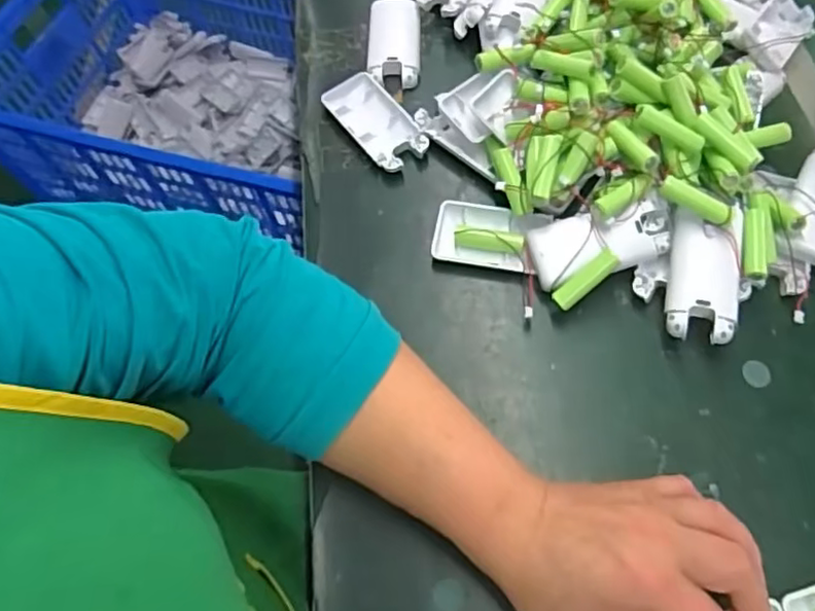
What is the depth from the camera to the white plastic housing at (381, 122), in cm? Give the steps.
Edges: (349, 77), (420, 157)
Real size across the line of sight ≈ 8.5 cm
Size in pixels = sqrt((420 - 349)^2 + (157 - 77)^2) = 107 px
Focal length ≈ 660 px
Distance from the camera = focal length * real size / size in pixels = 660 * 8.5 / 107 = 52.4 cm
